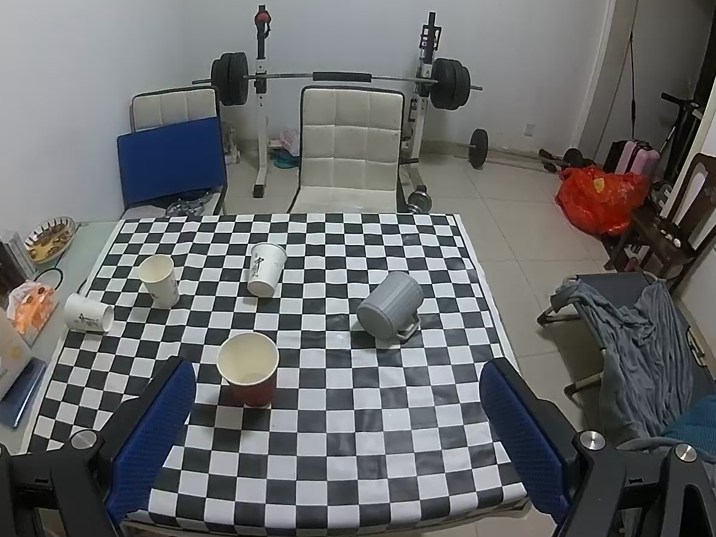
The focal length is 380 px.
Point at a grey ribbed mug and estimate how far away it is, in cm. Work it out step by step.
Pixel: (390, 309)
Edges: (371, 335), (419, 284)
Apparent size = √((419 - 371)² + (335 - 284)²) = 70 px
Actual size ≈ 12.2 cm
Depth = focal length × actual size / apparent size = 380 × 12.2 / 70 = 66.2 cm
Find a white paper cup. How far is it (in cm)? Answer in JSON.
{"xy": [88, 312], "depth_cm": 59.4}
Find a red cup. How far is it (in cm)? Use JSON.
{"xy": [248, 370], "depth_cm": 50.3}
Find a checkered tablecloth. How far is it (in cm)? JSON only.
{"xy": [340, 453], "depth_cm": 50.4}
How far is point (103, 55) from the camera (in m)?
1.069
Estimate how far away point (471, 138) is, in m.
2.597
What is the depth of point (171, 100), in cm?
137.8
